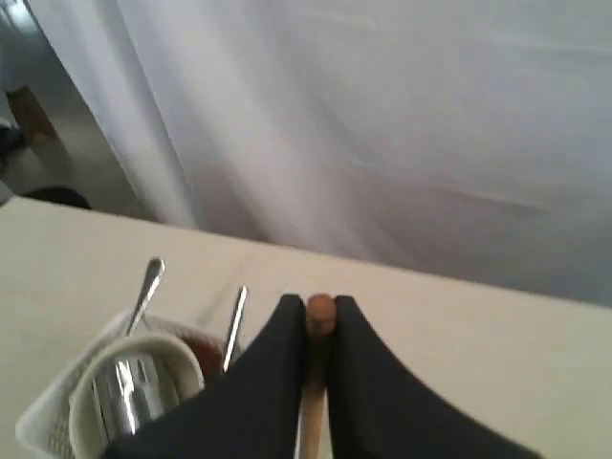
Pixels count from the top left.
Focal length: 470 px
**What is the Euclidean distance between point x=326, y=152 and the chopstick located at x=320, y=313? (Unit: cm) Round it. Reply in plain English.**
distance from point x=326, y=152 to the chopstick located at x=320, y=313 is roughly 80 cm

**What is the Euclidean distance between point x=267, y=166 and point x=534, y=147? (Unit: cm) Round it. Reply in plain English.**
distance from point x=267, y=166 to point x=534, y=147 is roughly 49 cm

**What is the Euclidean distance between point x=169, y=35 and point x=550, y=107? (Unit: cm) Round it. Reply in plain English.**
distance from point x=169, y=35 to point x=550, y=107 is roughly 64 cm

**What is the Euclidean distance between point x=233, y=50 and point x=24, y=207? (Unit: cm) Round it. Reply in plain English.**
distance from point x=233, y=50 to point x=24, y=207 is roughly 45 cm

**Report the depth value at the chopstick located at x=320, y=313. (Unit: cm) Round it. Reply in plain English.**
From the lens, the chopstick located at x=320, y=313 is about 10 cm away.

